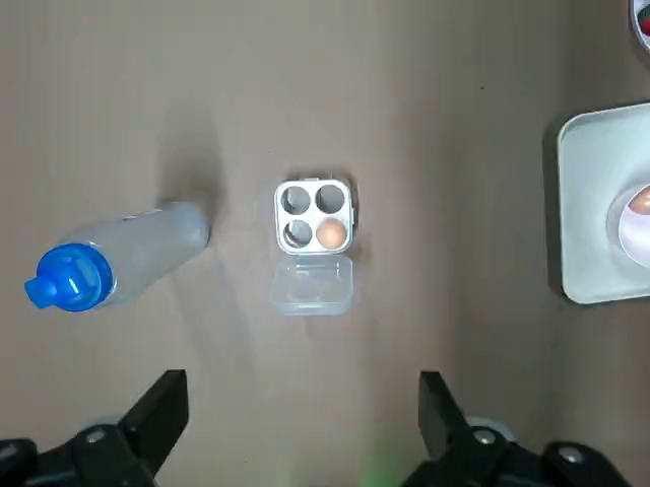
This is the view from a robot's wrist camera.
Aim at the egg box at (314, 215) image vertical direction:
up
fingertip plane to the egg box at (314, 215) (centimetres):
39.7
